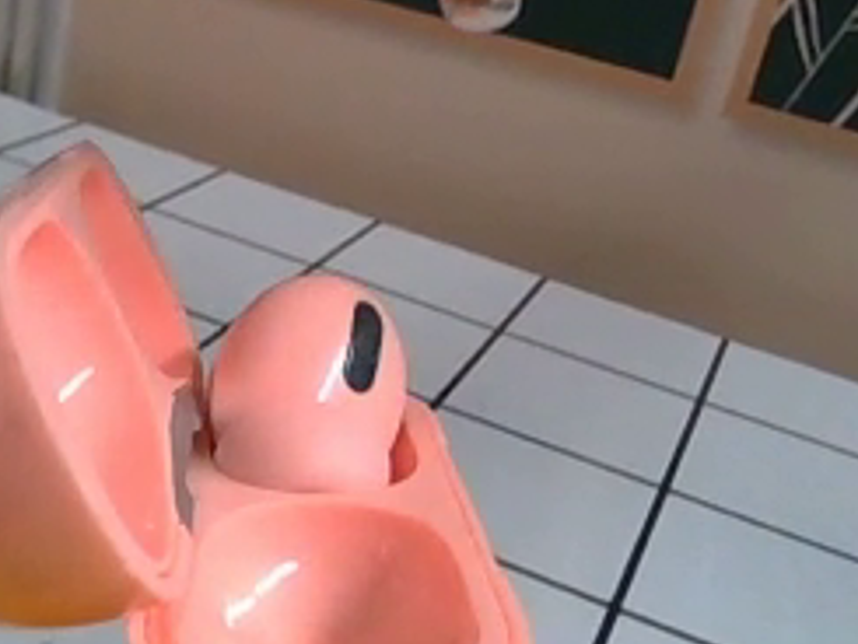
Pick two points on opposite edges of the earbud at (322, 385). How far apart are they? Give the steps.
Actual size ≈ 1.4 cm
Edge pixels: (211, 385), (404, 385)
Size in pixels = 404 - 211 = 193 px
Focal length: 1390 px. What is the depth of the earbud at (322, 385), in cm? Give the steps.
Distance from the camera = focal length · actual size / size in pixels = 1390 · 1.4 / 193 = 10.1 cm
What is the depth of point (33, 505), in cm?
6.7
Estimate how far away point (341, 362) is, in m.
0.10
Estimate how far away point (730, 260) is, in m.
0.78
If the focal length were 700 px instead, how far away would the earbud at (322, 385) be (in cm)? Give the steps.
Distance from the camera = focal length · actual size / size in pixels = 700 · 1.4 / 193 = 5.1 cm
